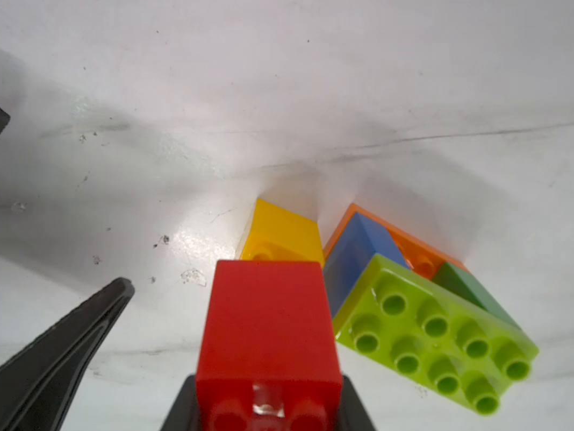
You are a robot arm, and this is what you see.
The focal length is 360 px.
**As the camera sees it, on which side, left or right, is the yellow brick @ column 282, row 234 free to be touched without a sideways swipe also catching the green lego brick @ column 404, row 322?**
left

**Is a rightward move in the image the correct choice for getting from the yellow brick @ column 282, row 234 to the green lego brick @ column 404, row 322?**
yes

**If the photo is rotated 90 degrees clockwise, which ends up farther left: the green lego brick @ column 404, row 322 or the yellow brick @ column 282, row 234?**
the green lego brick

